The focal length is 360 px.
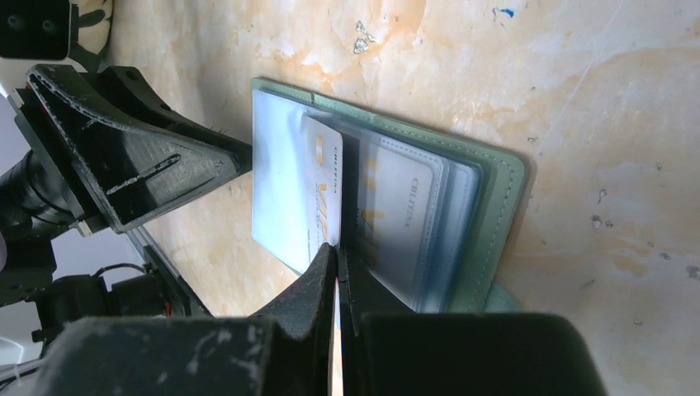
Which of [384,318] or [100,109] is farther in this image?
[100,109]

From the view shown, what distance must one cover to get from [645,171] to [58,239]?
85.5 centimetres

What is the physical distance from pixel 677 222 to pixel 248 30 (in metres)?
0.206

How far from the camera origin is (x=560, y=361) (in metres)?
0.031

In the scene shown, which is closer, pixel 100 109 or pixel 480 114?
pixel 480 114

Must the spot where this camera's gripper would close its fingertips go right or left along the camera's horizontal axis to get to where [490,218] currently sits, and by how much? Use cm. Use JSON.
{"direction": "right", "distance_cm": 4.8}

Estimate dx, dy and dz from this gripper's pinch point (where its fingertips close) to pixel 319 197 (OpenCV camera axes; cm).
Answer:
(-1.0, -2.2, 1.0)

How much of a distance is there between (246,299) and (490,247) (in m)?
0.235

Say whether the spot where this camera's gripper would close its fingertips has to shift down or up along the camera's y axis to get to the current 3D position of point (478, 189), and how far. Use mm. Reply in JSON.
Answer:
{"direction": "up", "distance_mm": 24}

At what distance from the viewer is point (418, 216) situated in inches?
4.87

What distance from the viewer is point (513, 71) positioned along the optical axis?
0.099m

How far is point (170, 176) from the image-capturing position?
0.200 metres

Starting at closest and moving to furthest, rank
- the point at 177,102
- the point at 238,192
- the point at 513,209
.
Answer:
the point at 513,209
the point at 238,192
the point at 177,102

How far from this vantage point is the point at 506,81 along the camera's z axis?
101 mm

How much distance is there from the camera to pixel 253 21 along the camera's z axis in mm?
196

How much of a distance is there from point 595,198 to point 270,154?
0.152 meters

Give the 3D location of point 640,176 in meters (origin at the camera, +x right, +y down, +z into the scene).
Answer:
(0.068, -0.005, 0.083)

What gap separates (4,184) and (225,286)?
0.575ft

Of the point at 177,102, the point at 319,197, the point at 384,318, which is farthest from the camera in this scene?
the point at 177,102

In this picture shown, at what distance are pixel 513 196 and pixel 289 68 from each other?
0.127m

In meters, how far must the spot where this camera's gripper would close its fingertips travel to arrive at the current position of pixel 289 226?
0.052

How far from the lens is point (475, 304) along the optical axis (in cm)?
12.1

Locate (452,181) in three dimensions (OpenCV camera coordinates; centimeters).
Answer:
(3.2, -0.6, 11.3)

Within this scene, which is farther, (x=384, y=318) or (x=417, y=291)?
(x=417, y=291)

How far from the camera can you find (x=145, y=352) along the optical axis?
1.23 inches

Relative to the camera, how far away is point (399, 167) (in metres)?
0.127

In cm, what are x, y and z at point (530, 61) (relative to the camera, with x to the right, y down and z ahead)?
(4.9, -3.7, 9.5)
